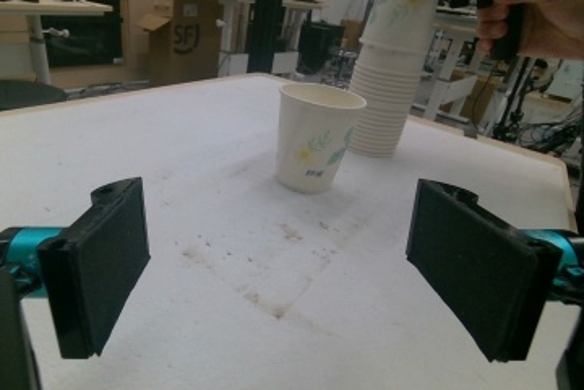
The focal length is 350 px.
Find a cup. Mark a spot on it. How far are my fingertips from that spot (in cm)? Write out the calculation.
Where the fingertips would meet: at (279, 214), depth ≈ 11.2 cm
Cup: at (322, 108), depth ≈ 26.2 cm
Forward = object depth - fingertip depth = 26.2 - 11.2 = 15.0 cm
Right of the fingertips ≈ 4.7 cm
Down from the fingertips ≈ -7.0 cm
Total distance = sqrt(forward^2 + right^2 + down^2) = sqrt(15.0^2 + 4.7^2 + (-7.0)^2) = 17.2 cm
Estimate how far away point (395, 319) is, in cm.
19.5
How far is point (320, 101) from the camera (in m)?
0.324
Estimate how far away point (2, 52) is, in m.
1.594
